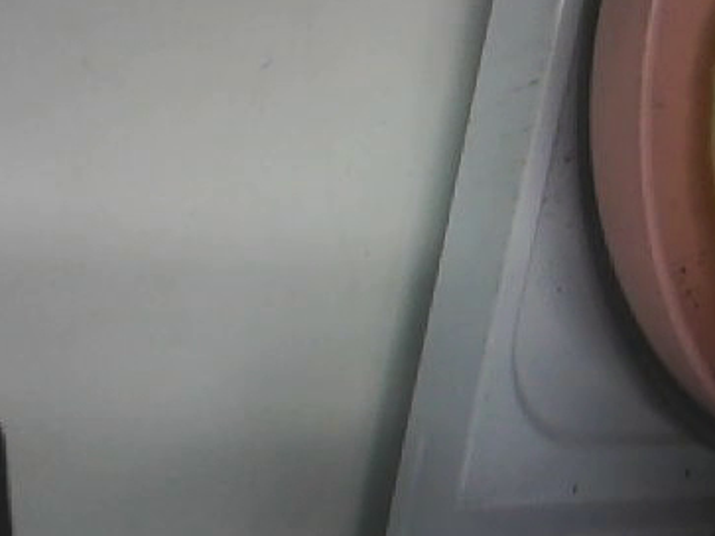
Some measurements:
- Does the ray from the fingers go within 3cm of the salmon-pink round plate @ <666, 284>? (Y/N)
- N
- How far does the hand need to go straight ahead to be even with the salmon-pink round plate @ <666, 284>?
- 115mm
